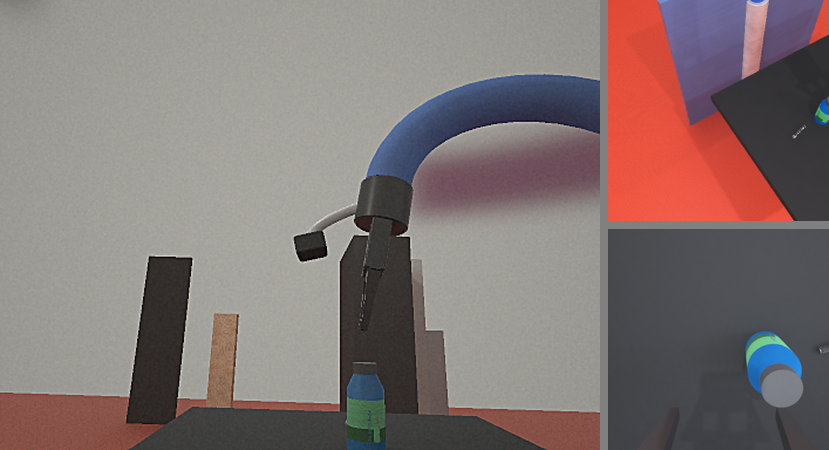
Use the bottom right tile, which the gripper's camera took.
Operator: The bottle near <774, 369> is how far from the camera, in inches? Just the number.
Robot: 5.5
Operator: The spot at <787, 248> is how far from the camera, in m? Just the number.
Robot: 0.209
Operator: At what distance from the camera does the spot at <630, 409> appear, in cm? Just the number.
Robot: 27.7
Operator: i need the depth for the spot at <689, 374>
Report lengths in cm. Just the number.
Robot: 25.5
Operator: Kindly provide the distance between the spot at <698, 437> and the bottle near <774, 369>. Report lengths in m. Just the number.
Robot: 0.193
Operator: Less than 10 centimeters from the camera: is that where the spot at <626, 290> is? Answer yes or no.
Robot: No
